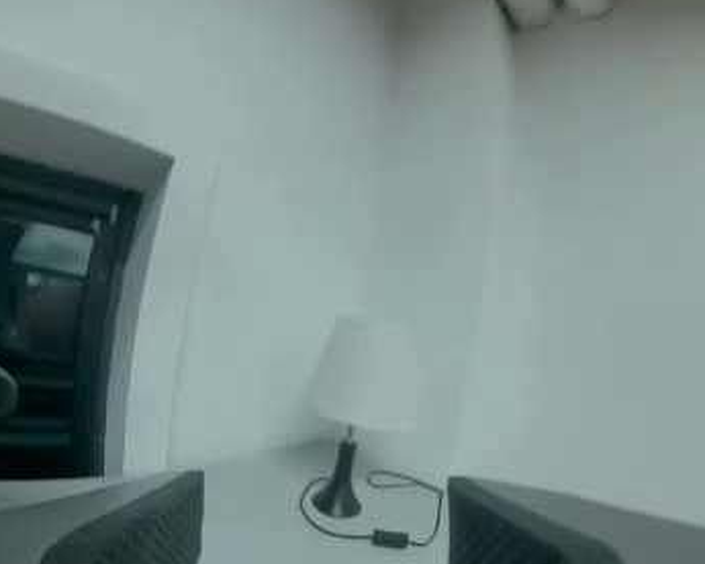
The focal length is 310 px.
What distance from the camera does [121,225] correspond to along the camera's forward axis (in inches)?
25.98

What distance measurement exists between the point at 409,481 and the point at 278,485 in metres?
0.328

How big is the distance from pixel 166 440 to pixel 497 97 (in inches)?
47.44

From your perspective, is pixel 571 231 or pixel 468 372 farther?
pixel 571 231

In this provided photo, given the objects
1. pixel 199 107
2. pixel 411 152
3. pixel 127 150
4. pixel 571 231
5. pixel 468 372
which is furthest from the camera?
pixel 411 152

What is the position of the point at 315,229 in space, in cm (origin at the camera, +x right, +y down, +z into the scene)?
(-9.6, -14.0, 81.6)

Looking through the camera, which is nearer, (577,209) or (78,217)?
(78,217)

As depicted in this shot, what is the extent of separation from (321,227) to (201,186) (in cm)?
34.3

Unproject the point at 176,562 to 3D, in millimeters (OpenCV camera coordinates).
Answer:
(-47, 76, 55)

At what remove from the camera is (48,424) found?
504mm

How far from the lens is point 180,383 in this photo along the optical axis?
540 millimetres

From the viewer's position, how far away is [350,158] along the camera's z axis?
915 millimetres

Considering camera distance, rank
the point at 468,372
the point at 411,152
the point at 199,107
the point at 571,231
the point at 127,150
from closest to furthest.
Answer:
the point at 127,150, the point at 199,107, the point at 468,372, the point at 571,231, the point at 411,152

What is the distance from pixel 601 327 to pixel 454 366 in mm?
403

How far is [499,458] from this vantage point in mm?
730

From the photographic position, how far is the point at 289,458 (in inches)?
26.45

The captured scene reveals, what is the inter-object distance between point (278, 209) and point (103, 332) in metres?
0.545

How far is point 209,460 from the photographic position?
0.569m

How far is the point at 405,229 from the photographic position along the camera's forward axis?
902 mm

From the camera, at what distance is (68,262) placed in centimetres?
57.9

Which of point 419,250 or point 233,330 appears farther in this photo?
point 419,250

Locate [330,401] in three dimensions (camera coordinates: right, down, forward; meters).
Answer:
(-0.035, 0.193, 0.470)

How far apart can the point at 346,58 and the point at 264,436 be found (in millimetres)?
1152
